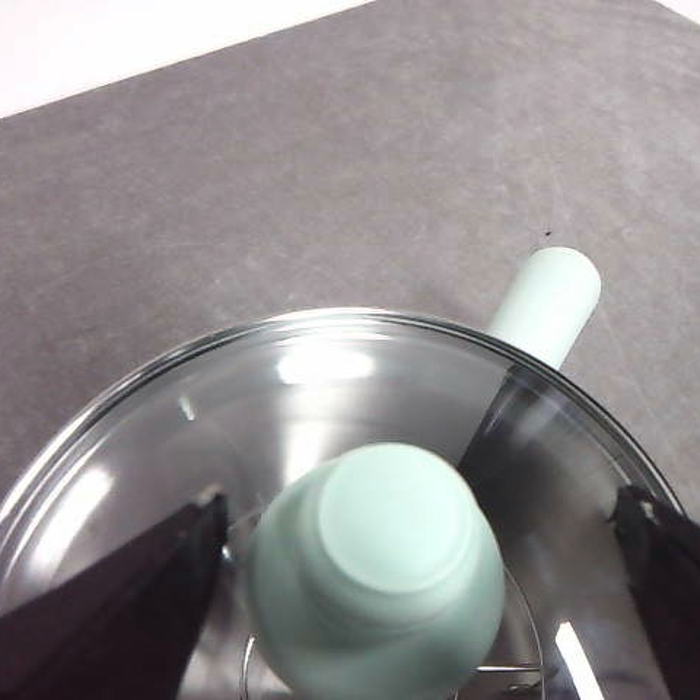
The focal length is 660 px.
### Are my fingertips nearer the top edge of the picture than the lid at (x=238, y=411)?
no

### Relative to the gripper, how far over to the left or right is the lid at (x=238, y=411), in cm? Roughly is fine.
5 centimeters left

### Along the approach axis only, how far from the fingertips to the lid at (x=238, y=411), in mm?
roughly 50 millimeters

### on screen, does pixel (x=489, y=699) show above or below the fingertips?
below

